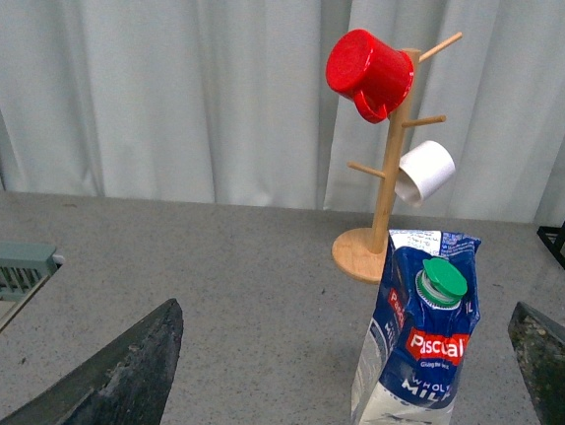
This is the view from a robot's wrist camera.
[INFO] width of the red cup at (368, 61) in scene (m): 0.09
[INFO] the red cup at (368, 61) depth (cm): 38
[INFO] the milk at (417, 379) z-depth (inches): 10
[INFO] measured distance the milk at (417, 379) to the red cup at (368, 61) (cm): 29
